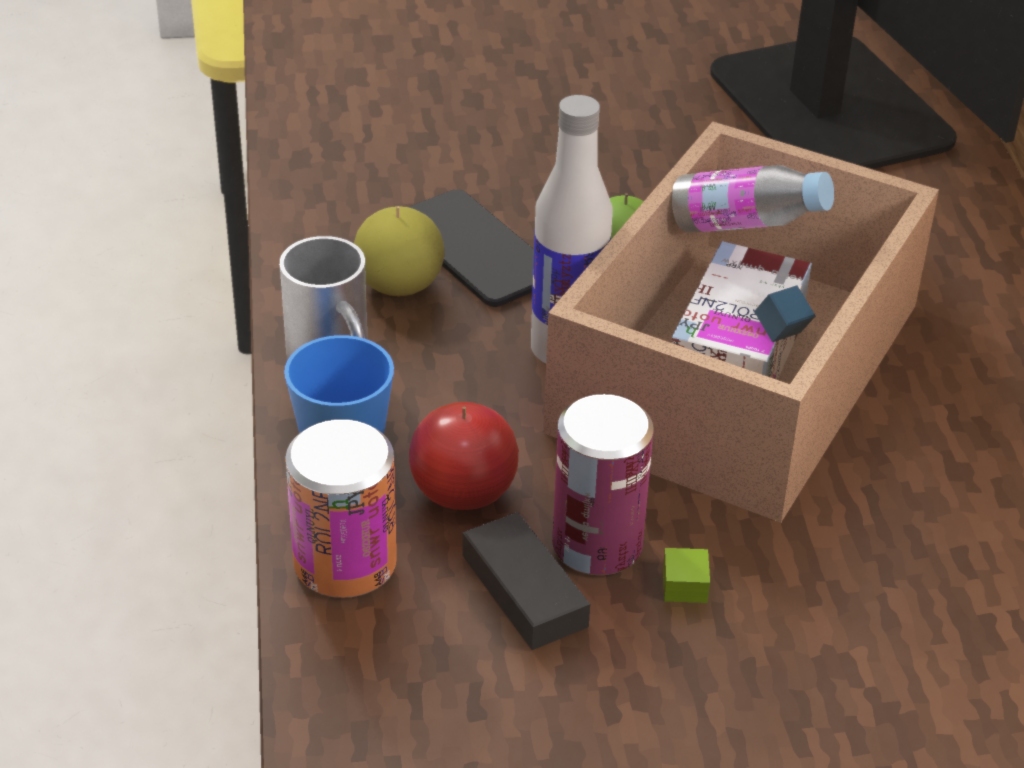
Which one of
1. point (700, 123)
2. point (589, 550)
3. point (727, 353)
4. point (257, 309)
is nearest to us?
point (589, 550)

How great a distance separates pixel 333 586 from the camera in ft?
4.38

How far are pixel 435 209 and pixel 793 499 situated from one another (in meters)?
0.46

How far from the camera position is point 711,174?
1.52 meters

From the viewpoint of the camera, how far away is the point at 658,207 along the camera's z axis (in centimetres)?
151.1

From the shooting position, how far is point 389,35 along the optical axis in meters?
1.94

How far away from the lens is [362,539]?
130.8 centimetres

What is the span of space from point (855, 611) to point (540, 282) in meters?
0.36

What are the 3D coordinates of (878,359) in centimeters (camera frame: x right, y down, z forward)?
(29.8, -2.0, 154.6)

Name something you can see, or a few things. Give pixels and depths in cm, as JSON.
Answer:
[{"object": "monitor", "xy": [870, 91], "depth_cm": 185.6}, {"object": "can", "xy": [342, 508], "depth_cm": 128.4}]

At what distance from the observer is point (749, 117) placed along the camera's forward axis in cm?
182.9

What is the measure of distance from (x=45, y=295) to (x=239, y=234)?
0.38 m

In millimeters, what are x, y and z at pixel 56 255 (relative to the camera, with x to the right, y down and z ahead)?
(-661, -187, 2758)

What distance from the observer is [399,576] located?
4.473 feet

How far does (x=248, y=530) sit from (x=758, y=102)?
0.88 m

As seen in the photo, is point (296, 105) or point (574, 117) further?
point (296, 105)

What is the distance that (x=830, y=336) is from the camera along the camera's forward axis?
4.563 ft

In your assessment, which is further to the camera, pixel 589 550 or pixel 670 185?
pixel 670 185
